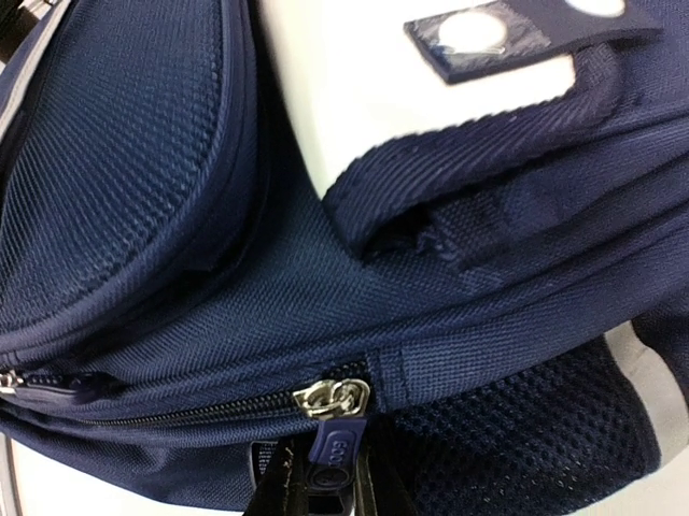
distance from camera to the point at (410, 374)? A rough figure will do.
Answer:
about 7 cm
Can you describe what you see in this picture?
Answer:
A close-up of a navy blue fabric bag with zippers, a mesh pocket and a webbing strap, with the gripper's dark tips near a zipper pull at the bottom.
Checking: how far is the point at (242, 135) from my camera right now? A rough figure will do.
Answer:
about 6 cm
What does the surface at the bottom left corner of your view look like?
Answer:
Plain and white
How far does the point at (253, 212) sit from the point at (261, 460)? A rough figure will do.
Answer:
about 6 cm
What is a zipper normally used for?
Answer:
Opening and closing a compartment
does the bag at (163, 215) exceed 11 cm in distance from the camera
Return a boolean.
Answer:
false
